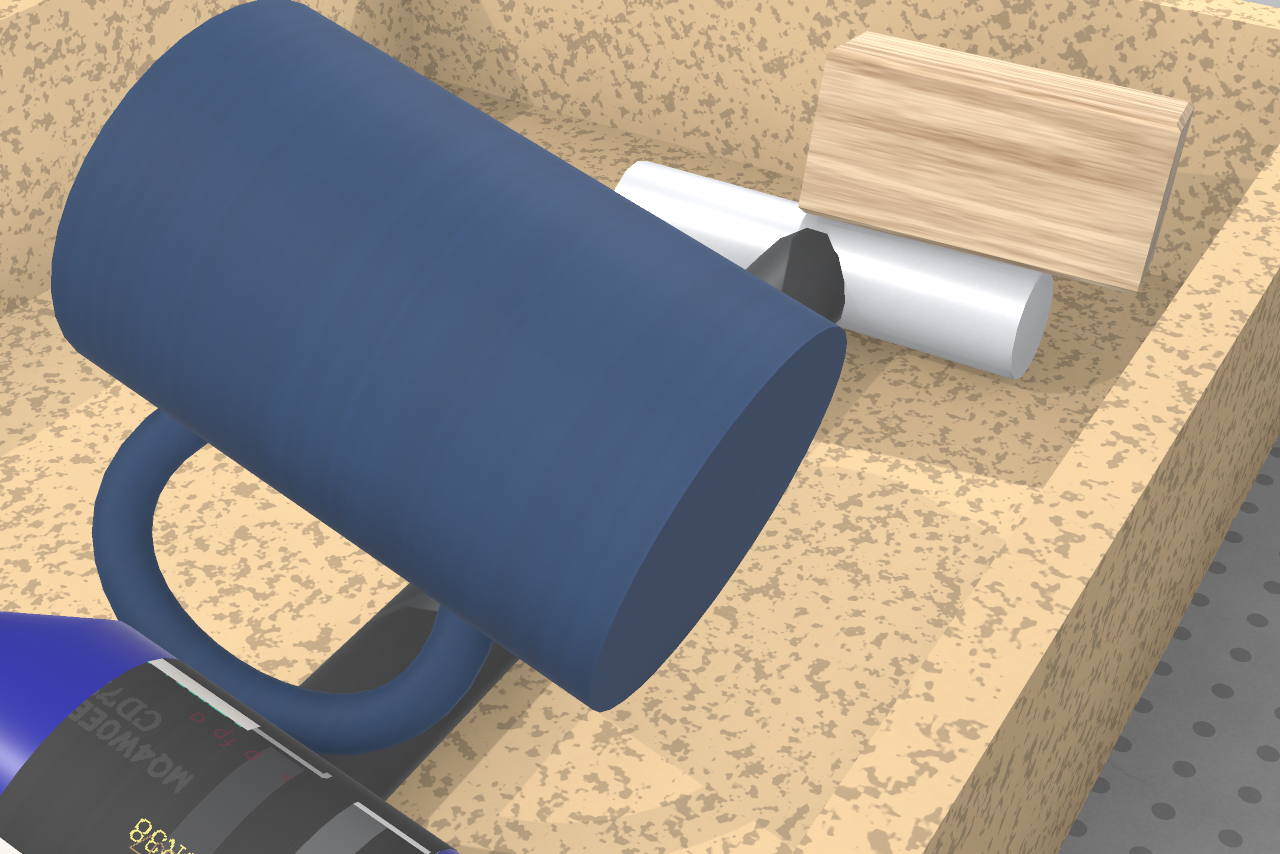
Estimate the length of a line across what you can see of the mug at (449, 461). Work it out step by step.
True size ≈ 12.1 cm
Opposite edges: (58, 226), (702, 614)
Apparent size = √((702 − 58)² + (614 − 226)²) = 752 px
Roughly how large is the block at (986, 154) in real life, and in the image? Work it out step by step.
True size ≈ 8.3 cm
Opposite edges: (816, 112), (1168, 200)
Apparent size = √((1168 − 816)² + (200 − 112)²) = 363 px
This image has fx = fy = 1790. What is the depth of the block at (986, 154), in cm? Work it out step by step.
Distance = focal length × true size ÷ apparent size = 1790 × 8.3 ÷ 363 = 40.9 cm
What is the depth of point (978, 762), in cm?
22.8
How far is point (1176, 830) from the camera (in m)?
0.318
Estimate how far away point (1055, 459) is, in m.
0.403
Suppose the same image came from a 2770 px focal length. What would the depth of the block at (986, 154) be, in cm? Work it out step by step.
Distance = focal length × true size ÷ apparent size = 2770 × 8.3 ÷ 363 = 63.3 cm
